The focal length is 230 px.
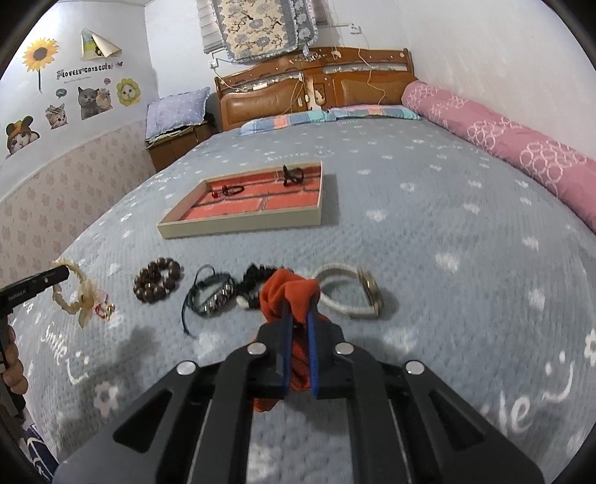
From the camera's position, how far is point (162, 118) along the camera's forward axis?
5.310 feet

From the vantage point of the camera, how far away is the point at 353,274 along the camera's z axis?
248 millimetres

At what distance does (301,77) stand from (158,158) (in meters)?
1.518

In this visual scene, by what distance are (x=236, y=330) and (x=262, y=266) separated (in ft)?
0.288

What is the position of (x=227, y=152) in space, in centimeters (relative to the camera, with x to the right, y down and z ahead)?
(-35.4, -45.3, 103.3)

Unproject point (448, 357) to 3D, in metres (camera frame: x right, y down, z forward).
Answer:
(0.135, 0.102, 0.155)

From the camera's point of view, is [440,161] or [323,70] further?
[323,70]

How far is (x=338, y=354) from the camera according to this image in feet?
0.234

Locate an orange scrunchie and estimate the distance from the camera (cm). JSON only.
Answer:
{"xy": [288, 293], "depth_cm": 10.9}

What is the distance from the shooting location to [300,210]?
13.86 inches

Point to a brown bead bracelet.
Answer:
(158, 285)

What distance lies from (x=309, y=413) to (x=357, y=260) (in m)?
0.197

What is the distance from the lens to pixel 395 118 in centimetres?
129.2

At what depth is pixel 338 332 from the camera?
0.086 meters

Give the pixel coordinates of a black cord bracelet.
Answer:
[212,293]

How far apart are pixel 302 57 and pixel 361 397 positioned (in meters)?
2.228

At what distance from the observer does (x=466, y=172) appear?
0.464 metres

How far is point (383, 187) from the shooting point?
450 mm

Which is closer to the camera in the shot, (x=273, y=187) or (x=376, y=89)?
(x=273, y=187)

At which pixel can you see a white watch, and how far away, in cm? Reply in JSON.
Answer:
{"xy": [357, 295], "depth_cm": 24.9}

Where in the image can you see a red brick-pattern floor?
(260, 207)

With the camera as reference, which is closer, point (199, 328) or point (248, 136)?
point (199, 328)
